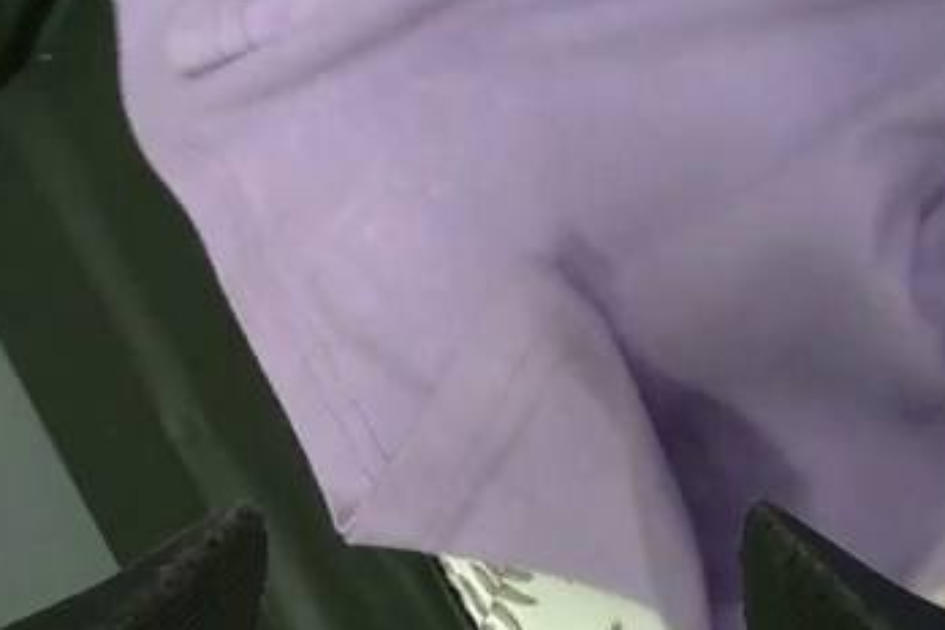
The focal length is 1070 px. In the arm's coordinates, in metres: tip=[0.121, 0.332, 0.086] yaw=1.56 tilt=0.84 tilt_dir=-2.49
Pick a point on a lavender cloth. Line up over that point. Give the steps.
Lavender cloth: at (674, 126)
Going straight down, the gripper lands at: (711, 417)
Offset right in the image ≈ -0.009 m
Offset up in the image ≈ 0.054 m
Image right, in the arm's axes = (cos(yaw), sin(yaw)) = (cos(1.56), sin(1.56)) = (0.011, 1.000)
Image up, in the arm's axes = (-sin(yaw), cos(yaw)) = (-1.000, 0.011)
Move = offset right * image right + offset up * image up = -0.009 * (0.011, 1.000) + 0.054 * (-1.000, 0.011) = (-0.054, -0.008) m
Target = tip + move = (0.121, 0.332) + (-0.054, -0.008) = (0.067, 0.324) m
Distance to move = sqrt((-0.054)^2 + (-0.008)^2) = 0.055 m
Already lined up (within 0.02 m)? 0.055 >= 0.02, so no
